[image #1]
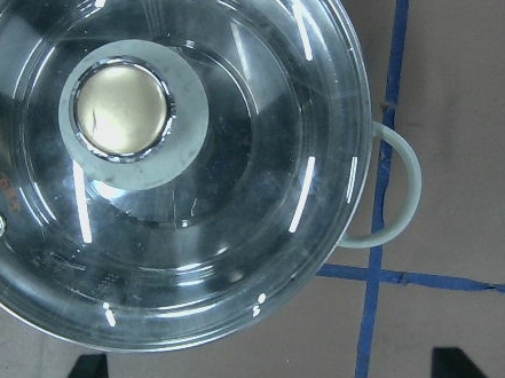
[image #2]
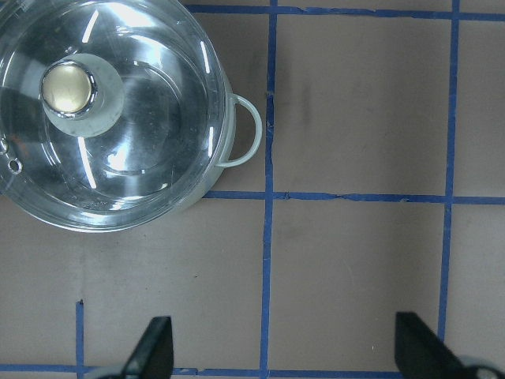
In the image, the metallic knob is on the left.
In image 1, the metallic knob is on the left.
